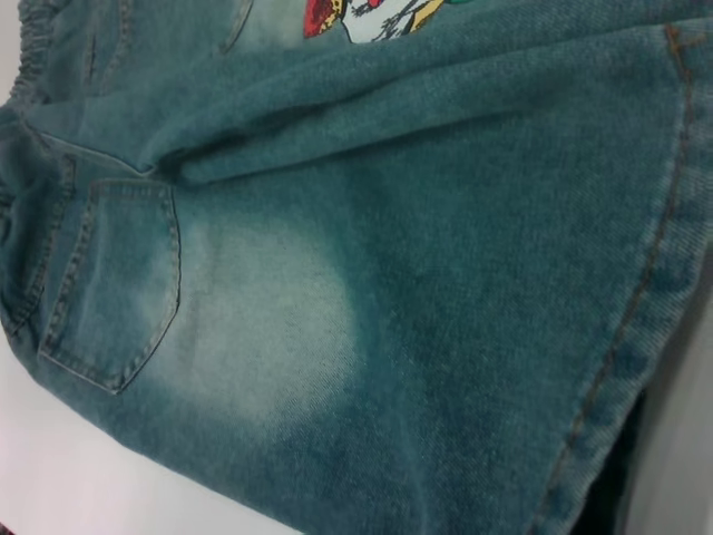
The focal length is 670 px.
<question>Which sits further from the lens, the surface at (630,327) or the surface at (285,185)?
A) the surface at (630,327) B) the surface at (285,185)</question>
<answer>B</answer>
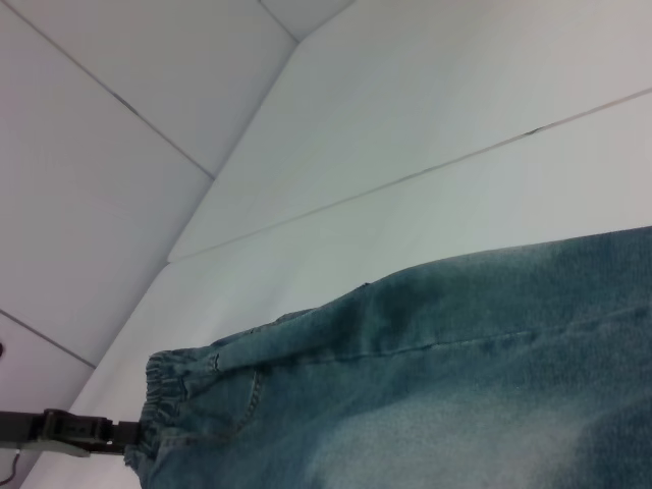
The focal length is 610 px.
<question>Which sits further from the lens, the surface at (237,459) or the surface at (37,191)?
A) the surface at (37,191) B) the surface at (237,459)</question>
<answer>A</answer>
